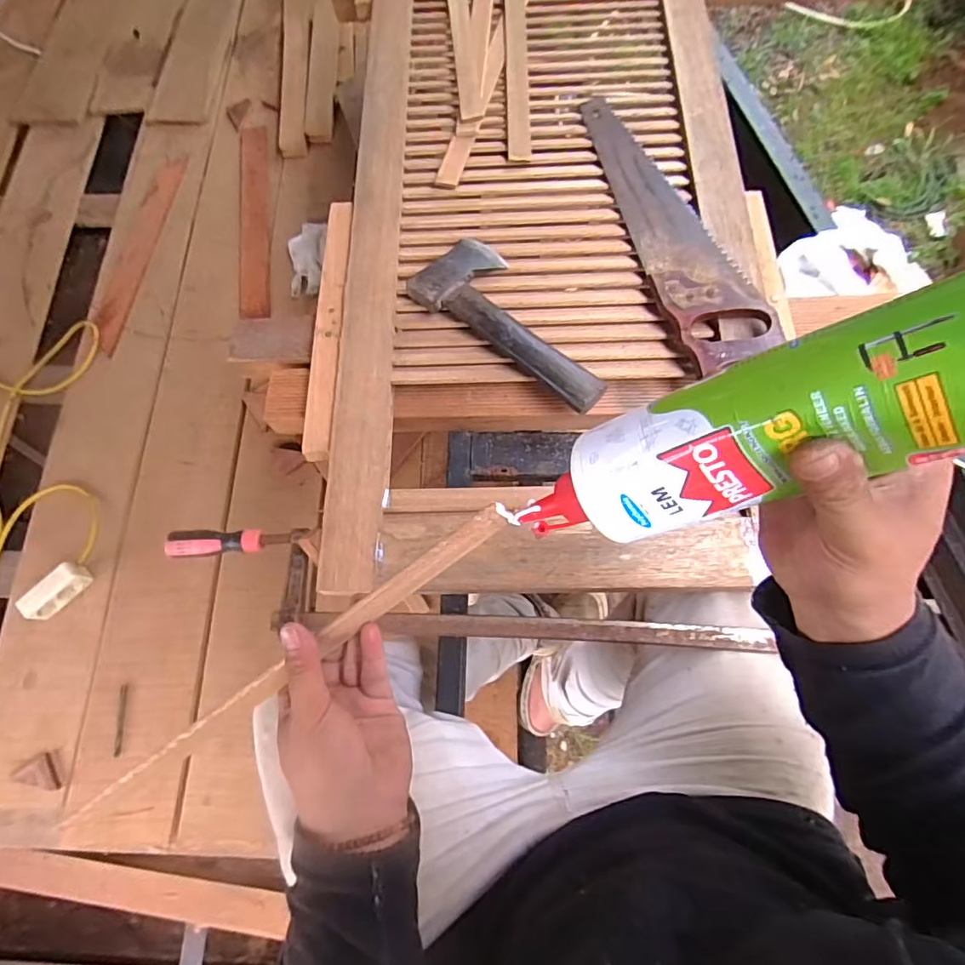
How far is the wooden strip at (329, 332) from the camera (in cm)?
64.4
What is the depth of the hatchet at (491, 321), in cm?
62.1
